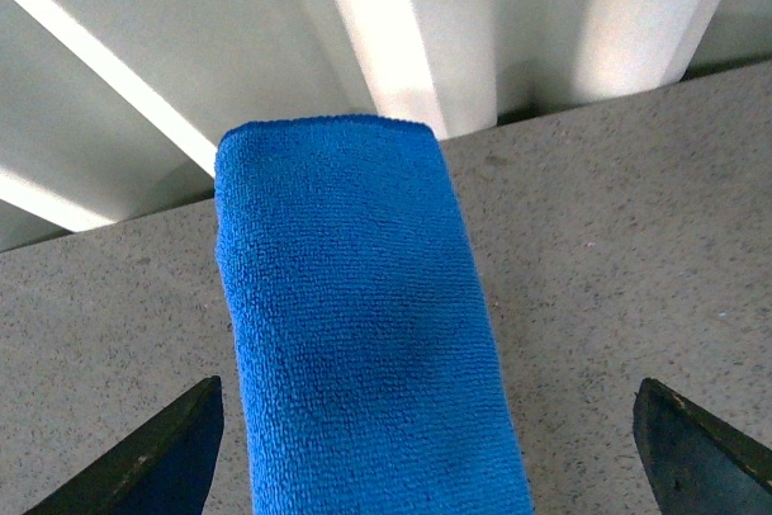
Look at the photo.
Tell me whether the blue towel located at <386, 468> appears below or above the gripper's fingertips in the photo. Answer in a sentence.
The blue towel located at <386, 468> appears below the gripper's fingertips in the photo.
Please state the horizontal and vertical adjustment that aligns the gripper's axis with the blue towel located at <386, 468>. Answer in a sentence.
The gripper should go 6 mm left and 60 mm down.
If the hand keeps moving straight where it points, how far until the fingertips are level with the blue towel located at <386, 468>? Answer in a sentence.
That'd be 35 mm.
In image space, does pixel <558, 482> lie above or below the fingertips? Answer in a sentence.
In the frame, pixel <558, 482> is below the fingertips.
